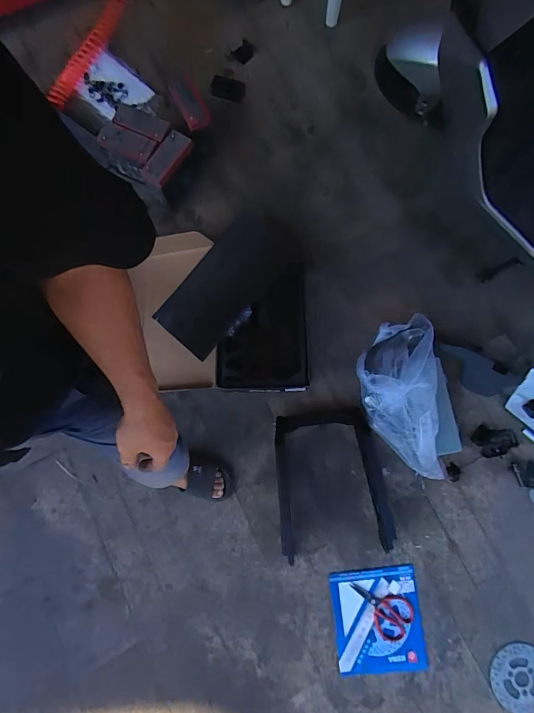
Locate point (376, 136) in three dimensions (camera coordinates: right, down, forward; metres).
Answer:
(0.364, -0.728, 1.303)

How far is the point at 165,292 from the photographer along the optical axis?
1267mm

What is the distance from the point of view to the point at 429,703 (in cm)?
103.6

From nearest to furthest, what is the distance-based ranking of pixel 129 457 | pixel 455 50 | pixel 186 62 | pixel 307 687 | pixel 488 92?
pixel 129 457
pixel 488 92
pixel 455 50
pixel 307 687
pixel 186 62

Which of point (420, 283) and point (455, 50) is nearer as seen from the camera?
point (455, 50)

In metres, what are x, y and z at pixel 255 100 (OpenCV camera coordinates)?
(-0.039, -0.857, 1.329)

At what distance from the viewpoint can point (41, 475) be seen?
1.153 metres

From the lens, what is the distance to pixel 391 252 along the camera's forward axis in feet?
4.510

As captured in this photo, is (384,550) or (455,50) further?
(384,550)

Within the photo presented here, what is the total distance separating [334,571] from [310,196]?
3.947ft

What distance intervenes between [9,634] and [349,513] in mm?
982

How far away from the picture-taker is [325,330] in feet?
3.951

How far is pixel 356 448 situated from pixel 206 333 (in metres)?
0.562

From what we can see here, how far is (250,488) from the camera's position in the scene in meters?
1.142

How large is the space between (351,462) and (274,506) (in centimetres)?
25.7

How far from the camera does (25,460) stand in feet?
3.788

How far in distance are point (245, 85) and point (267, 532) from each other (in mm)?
1432

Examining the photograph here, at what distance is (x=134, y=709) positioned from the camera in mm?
1053

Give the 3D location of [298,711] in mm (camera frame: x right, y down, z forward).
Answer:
(82, 924, 1031)

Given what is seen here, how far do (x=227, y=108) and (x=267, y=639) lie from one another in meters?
1.611

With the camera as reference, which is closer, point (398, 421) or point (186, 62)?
point (398, 421)

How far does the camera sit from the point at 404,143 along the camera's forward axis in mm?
1274

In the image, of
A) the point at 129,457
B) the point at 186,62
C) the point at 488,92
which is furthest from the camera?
the point at 186,62
